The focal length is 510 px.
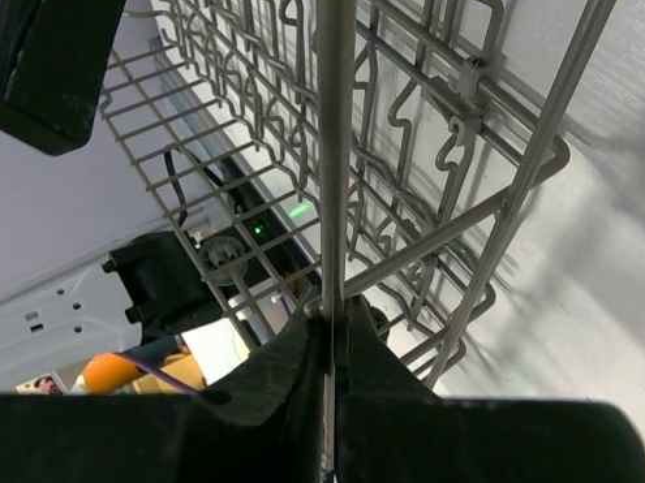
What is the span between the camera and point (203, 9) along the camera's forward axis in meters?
0.370

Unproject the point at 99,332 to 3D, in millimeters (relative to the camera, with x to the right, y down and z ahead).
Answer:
(-180, 74, 423)

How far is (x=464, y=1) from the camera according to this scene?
0.159m

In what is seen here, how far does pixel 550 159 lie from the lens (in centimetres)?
15.2

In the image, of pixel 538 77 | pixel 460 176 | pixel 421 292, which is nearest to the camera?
pixel 538 77

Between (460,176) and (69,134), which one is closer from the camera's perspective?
(69,134)

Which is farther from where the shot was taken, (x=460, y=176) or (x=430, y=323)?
(x=430, y=323)

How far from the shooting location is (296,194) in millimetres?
394

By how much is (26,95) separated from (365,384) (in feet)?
0.293

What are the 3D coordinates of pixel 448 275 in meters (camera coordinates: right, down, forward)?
(0.061, 0.016, 0.243)

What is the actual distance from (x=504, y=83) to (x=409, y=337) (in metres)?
0.198

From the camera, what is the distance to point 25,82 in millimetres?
106

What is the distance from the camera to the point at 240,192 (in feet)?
1.691

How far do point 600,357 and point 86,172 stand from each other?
678mm

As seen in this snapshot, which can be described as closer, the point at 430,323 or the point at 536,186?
the point at 536,186

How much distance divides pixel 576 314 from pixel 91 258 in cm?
74.2

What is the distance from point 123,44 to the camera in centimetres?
60.1

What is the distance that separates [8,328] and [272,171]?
0.240m

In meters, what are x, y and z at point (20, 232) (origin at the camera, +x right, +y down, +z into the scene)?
(-0.408, -0.013, 0.711)

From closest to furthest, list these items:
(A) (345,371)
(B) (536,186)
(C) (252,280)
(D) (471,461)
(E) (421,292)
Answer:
(D) (471,461) < (A) (345,371) < (B) (536,186) < (E) (421,292) < (C) (252,280)

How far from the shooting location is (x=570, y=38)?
0.132 m

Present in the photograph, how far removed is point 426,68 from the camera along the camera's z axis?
0.188 meters

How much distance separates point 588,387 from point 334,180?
0.554 ft
